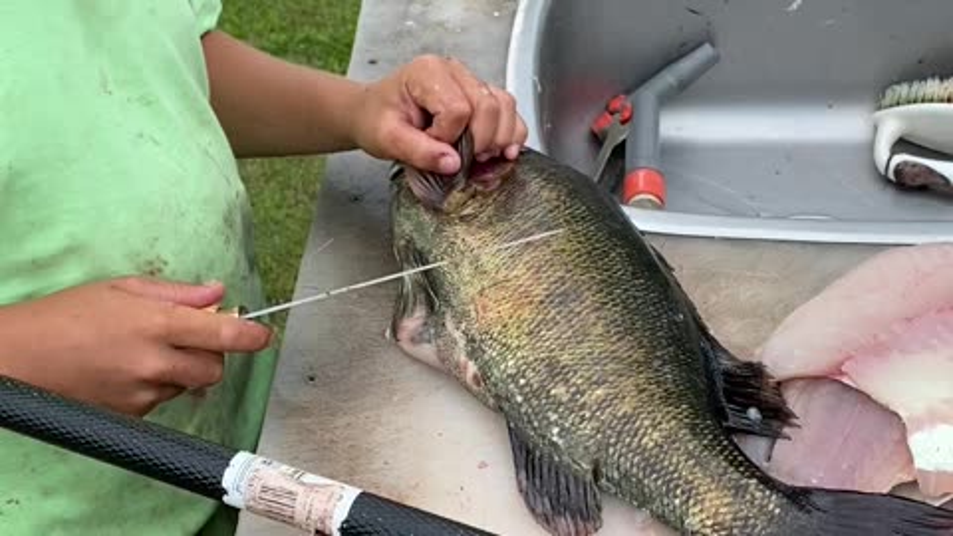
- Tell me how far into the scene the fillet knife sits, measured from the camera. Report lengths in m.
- 1.30m.
